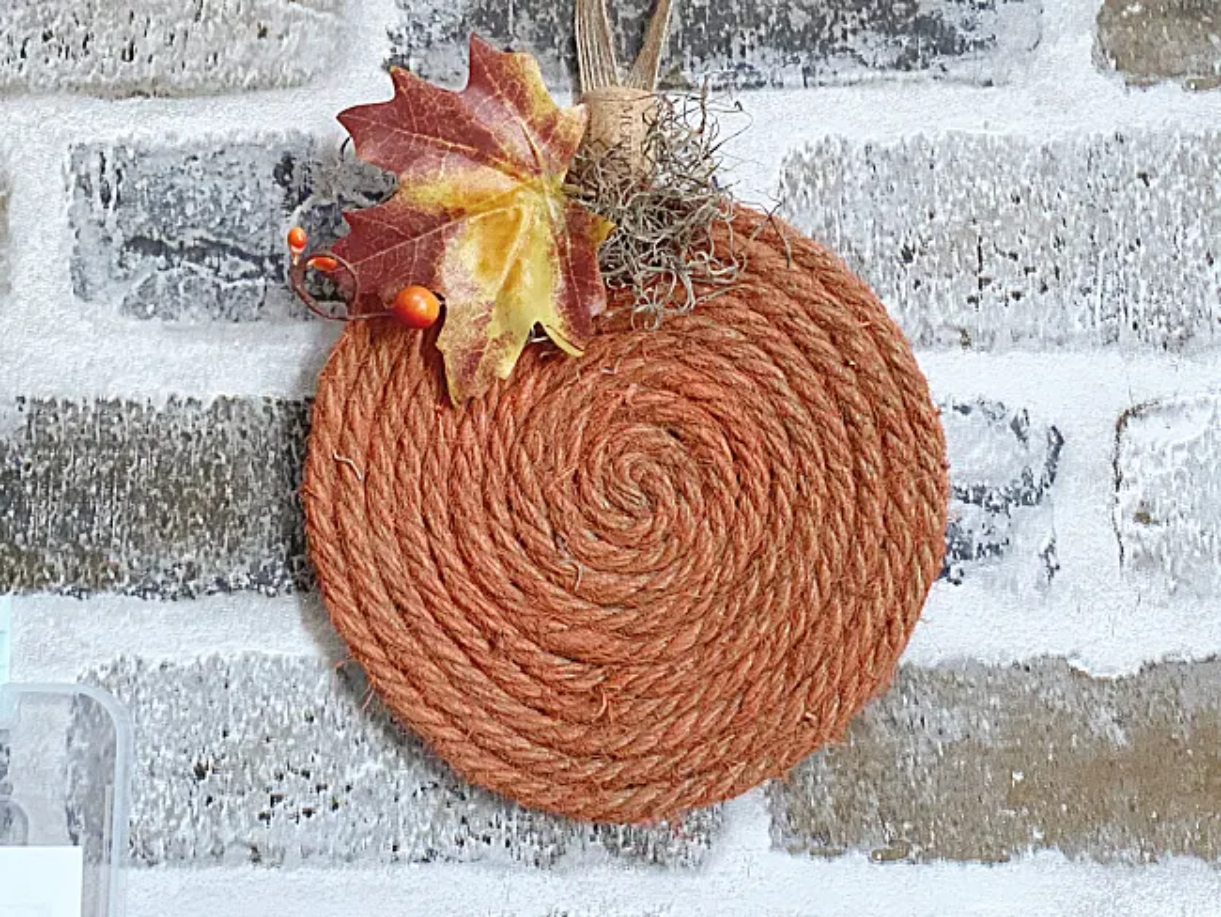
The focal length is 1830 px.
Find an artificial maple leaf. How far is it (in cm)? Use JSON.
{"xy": [476, 217], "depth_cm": 56.1}
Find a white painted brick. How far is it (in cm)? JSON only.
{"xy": [324, 778], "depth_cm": 60.0}
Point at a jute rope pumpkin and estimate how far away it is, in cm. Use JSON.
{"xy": [635, 536], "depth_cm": 57.9}
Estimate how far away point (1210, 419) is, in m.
0.609
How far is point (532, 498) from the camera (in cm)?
57.9
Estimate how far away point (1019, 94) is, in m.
0.611
